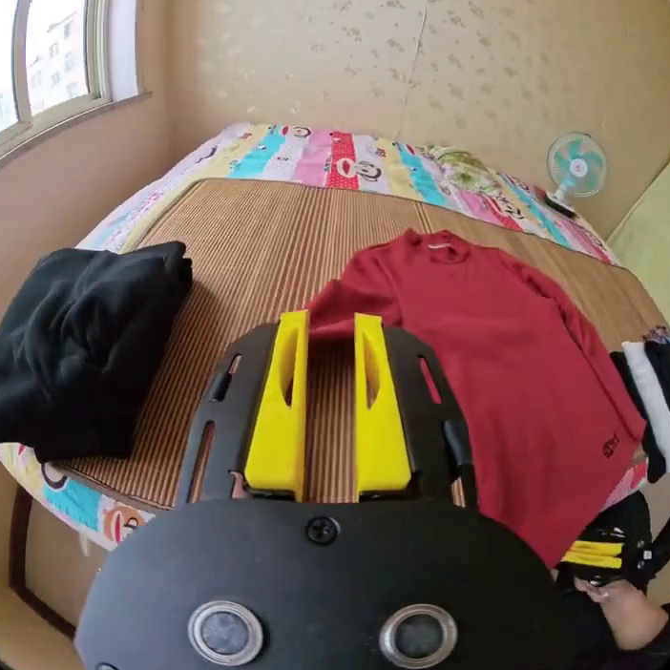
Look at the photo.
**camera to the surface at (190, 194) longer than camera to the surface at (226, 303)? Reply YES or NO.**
YES

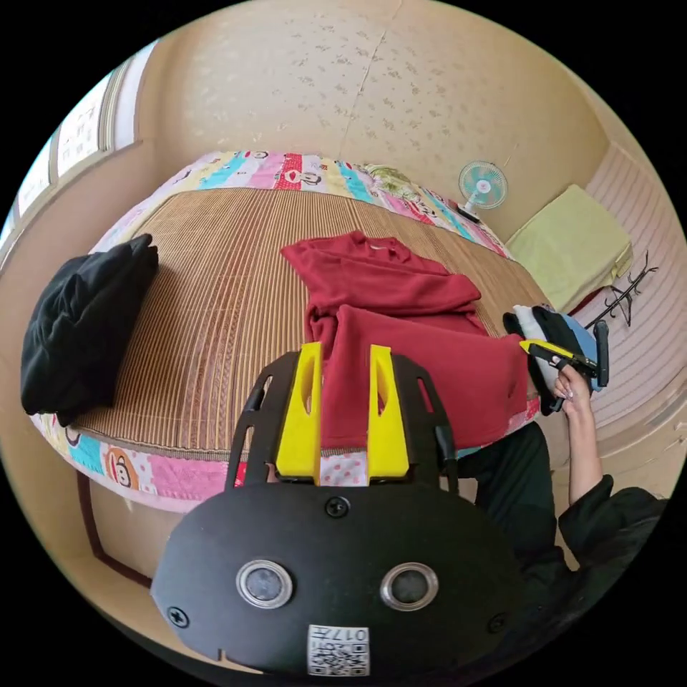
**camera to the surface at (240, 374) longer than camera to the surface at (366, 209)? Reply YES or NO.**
NO

